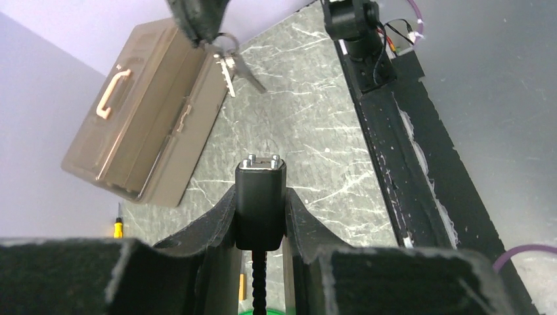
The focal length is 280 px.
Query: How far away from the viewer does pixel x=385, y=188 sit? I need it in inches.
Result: Somewhere near 18.6 in.
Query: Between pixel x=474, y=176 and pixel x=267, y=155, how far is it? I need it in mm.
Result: Somewhere around 379 mm.
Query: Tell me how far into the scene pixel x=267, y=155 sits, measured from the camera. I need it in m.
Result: About 0.624 m from the camera.
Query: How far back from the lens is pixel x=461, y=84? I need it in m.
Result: Roughly 0.468 m.
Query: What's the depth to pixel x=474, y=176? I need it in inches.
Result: I'd say 16.2 in.
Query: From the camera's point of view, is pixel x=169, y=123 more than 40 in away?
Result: No
